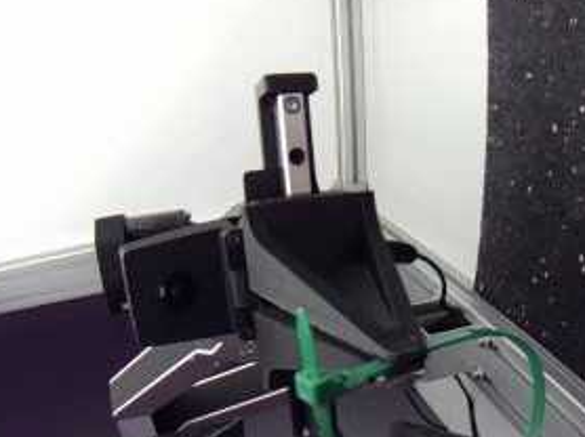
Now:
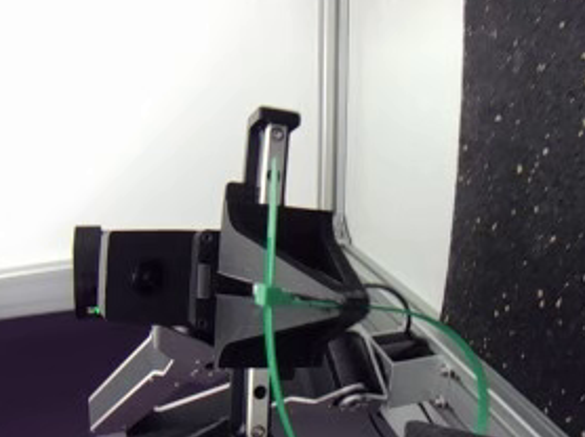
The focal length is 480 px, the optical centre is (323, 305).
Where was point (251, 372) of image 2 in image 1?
moved
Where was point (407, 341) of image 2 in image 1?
[441, 311]
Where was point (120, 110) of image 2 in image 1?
[129, 88]
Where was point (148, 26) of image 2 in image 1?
[151, 0]
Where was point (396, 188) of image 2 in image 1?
[421, 152]
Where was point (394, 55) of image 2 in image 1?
[411, 16]
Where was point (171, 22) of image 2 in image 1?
out of view
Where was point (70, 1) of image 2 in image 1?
out of view
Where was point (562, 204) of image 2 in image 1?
out of view
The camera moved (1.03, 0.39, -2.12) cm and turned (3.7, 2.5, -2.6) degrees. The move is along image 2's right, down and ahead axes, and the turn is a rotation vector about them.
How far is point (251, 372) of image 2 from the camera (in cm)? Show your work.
In image 1: it moved, so can't triangulate
Estimated depth: about 21.7 cm
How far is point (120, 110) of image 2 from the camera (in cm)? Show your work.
In image 1: (129, 88)
Lens distortion: too large to triangulate
Estimated depth: about 66.7 cm
